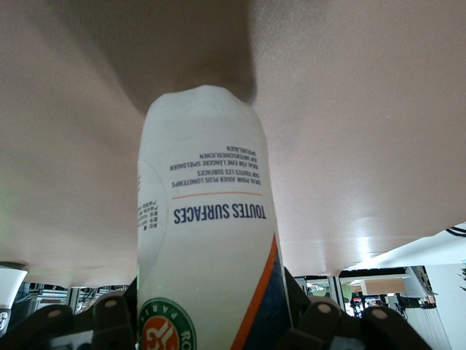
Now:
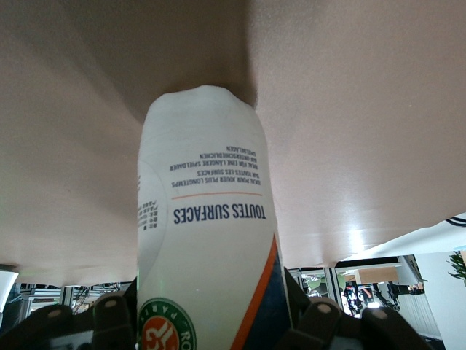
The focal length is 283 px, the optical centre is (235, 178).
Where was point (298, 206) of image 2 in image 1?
[297, 211]
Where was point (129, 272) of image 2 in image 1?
[134, 275]
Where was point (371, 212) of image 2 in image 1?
[372, 219]
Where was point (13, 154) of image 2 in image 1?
[25, 154]
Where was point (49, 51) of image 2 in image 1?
[59, 58]
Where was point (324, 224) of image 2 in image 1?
[325, 231]
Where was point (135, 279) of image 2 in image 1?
on the gripper
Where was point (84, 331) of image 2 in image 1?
on the gripper
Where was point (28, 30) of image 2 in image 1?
[42, 40]
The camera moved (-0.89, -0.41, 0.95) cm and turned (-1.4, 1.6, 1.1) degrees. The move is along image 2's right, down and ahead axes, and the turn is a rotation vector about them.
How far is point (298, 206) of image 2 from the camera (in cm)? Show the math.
In image 1: (297, 211)
Lens distortion: small
Corrected for the turn = (297, 211) rotated by (1.4, -1.6, -1.1) degrees = (289, 203)
Parallax in x = 289 − 298 = -9 px, too small to triangulate
Estimated depth ≈ 37.5 cm
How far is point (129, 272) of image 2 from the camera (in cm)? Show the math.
In image 1: (134, 275)
Lens distortion: small
Corrected for the turn = (134, 275) rotated by (1.4, -1.6, -1.1) degrees = (128, 270)
Parallax in y = 270 − 272 = -2 px, too small to triangulate
Estimated depth ≈ 91.7 cm
